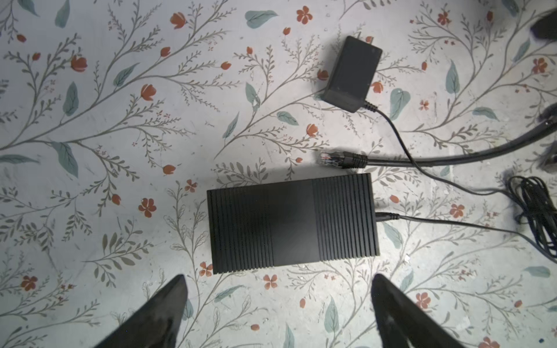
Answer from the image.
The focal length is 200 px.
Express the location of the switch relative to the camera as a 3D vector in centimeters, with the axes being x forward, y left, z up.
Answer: (16.7, -1.2, -3.9)
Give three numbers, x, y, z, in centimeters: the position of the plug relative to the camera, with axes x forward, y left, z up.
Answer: (18.2, -4.8, 1.3)
